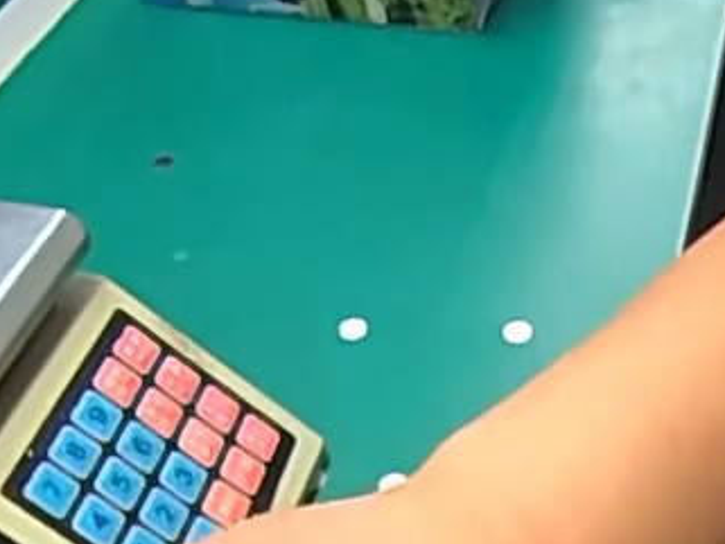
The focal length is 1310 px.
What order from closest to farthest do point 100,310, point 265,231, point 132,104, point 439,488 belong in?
1. point 439,488
2. point 100,310
3. point 265,231
4. point 132,104

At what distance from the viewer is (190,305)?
536mm

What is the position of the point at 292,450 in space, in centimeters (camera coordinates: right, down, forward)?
(-2.3, 5.9, 44.3)

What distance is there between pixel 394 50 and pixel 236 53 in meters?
0.082

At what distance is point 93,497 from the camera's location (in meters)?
0.395

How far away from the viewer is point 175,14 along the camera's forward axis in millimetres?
690

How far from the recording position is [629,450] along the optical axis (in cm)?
34.9

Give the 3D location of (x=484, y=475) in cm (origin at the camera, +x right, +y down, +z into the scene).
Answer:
(3.2, 5.3, 35.1)

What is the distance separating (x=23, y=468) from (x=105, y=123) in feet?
0.857

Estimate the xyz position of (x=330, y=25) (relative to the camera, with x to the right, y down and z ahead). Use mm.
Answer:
(-16, -124, 656)

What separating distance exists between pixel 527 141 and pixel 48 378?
0.260 metres

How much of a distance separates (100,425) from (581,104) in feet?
0.936

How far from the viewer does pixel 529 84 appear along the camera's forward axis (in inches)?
23.90

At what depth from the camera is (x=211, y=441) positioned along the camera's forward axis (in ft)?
1.403

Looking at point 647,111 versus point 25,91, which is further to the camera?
point 25,91

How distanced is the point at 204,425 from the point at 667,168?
24.0cm

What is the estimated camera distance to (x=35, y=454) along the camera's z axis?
39.1 centimetres

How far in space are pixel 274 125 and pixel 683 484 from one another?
0.304 m

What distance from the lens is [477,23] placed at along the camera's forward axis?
24.86 inches

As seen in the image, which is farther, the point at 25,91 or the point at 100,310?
the point at 25,91

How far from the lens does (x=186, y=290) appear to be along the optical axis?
540mm

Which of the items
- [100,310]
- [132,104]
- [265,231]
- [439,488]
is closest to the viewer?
[439,488]

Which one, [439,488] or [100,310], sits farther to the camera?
[100,310]
